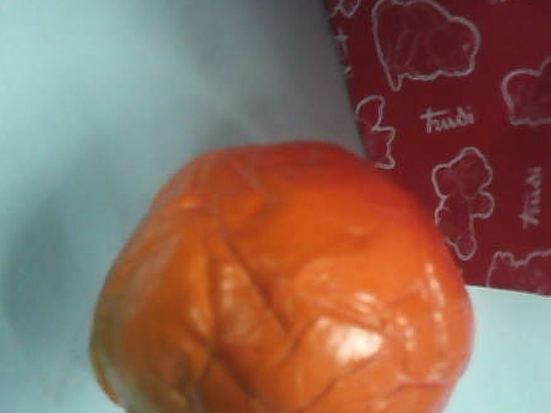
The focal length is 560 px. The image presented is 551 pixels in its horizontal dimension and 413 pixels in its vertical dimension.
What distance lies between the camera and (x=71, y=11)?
0.453 ft

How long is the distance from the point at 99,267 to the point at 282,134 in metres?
0.064

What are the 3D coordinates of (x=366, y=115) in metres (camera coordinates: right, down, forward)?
(0.028, -0.028, 0.173)

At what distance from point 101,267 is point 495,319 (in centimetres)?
13.7

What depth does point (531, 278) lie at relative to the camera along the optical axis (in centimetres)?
14.1

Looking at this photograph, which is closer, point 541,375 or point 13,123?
point 13,123

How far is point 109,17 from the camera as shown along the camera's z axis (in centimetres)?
14.2

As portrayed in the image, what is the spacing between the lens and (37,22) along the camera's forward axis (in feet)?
0.443

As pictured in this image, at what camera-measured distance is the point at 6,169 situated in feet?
0.437

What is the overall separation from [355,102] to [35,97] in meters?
0.091

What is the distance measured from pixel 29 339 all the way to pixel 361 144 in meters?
0.110

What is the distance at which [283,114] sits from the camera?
0.541 ft

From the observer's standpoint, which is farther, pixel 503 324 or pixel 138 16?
pixel 503 324

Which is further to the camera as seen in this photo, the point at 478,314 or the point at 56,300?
the point at 478,314

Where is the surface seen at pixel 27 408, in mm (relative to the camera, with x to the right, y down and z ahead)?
(-60, 49, 136)

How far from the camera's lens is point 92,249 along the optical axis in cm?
14.1

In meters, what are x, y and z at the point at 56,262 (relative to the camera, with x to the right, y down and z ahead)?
(-0.054, 0.014, 0.137)

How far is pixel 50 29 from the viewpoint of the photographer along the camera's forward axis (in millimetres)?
136

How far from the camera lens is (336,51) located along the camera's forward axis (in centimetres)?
17.3

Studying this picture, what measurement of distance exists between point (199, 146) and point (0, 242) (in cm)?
5.5
